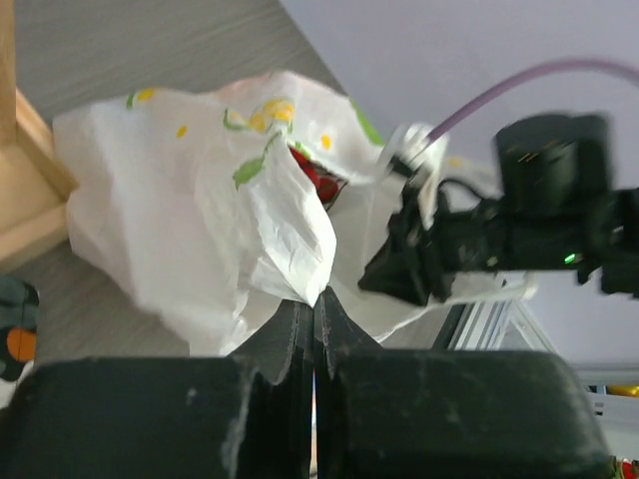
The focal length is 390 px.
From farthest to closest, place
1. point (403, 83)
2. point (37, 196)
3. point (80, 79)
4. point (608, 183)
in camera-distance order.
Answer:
point (403, 83)
point (80, 79)
point (37, 196)
point (608, 183)

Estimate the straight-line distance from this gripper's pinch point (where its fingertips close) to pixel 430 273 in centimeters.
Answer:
21.1

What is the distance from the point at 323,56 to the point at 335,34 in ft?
0.139

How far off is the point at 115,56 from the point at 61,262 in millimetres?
244

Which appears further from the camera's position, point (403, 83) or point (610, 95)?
point (403, 83)

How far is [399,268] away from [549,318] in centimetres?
58.5

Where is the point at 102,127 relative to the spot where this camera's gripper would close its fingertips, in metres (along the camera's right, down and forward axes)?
(-0.167, -0.108, 0.154)

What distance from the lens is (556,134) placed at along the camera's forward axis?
252 millimetres

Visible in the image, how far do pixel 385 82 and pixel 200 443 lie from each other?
70.1cm

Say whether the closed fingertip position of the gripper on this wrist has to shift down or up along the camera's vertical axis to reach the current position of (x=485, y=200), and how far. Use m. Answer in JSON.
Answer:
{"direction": "up", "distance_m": 0.052}

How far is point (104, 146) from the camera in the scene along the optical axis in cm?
29.5

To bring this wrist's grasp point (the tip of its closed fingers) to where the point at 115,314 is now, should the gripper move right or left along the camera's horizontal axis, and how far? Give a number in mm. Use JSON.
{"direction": "left", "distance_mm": 193}

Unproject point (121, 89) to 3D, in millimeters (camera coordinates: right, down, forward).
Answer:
(-222, -170, 434)

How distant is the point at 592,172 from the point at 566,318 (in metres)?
0.615

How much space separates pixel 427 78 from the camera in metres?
0.617

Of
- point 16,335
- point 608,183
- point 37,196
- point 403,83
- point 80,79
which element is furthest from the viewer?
point 403,83

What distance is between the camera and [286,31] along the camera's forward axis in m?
0.610

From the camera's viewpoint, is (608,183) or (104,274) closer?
(608,183)

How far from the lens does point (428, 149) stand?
11.85 inches

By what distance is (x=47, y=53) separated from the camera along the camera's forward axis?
399mm

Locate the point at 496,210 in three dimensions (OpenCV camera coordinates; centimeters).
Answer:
(14.0, -2.5, 31.0)

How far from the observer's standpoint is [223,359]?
0.035 metres

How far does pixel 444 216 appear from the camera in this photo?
337 millimetres

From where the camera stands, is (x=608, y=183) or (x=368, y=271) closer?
(x=608, y=183)

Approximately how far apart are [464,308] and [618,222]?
1.483 ft

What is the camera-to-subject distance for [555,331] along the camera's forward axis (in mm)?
780

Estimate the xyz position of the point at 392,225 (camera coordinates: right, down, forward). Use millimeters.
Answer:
(61, -14, 332)
